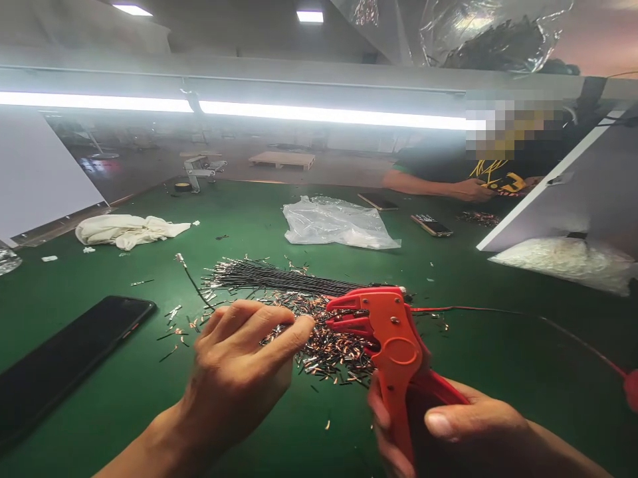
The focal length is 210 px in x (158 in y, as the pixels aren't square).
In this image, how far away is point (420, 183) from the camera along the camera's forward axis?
2.665 feet

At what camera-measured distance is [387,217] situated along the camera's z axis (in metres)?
0.634

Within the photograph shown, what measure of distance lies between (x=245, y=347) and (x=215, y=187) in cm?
78.6

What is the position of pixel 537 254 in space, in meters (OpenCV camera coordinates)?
(0.423, 0.040, 0.430)

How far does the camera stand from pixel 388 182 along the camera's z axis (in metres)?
0.878

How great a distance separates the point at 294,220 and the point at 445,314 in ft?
1.219

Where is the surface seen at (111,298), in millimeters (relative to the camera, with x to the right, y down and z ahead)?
(-298, 114, 288)

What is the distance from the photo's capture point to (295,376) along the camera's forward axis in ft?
0.780

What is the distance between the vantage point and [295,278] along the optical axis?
361 millimetres

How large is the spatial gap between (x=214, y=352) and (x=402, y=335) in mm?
137

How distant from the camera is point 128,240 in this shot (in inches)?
15.94

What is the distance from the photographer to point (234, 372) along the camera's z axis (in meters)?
0.120

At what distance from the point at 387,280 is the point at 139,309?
38.8 cm

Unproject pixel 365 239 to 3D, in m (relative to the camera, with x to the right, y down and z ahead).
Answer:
(0.102, 0.002, 0.468)

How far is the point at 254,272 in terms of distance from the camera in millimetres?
368

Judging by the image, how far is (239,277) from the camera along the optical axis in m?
0.357

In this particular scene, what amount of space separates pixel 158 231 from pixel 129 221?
59mm

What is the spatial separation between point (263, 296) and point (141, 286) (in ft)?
0.668
